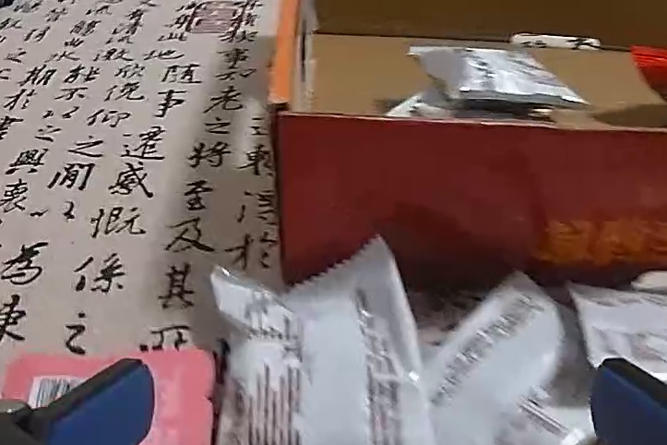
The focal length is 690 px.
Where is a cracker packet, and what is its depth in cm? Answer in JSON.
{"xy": [470, 73], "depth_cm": 28.7}
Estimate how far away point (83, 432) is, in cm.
10.3
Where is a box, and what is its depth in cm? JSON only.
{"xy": [562, 198], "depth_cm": 21.8}
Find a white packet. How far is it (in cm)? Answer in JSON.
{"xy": [326, 419], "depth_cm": 17.7}
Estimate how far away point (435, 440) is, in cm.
17.8
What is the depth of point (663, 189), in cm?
21.7
